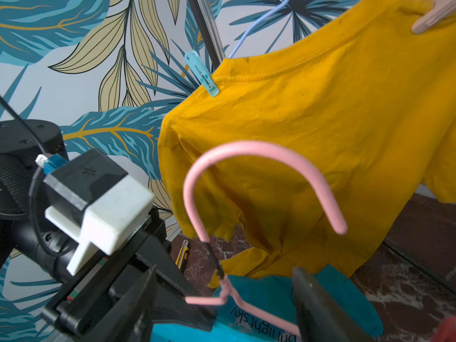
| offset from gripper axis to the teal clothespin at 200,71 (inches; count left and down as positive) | [1.2, -3.2] |
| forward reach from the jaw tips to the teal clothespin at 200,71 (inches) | 7.7 |
